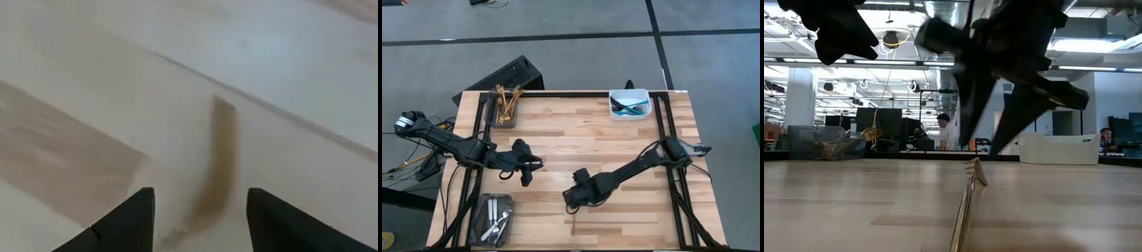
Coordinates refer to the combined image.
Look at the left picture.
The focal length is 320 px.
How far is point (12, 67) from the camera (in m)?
0.16
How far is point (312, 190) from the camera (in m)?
0.13
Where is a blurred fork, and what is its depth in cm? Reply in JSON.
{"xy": [216, 166], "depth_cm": 14.1}
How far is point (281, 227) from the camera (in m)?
0.08
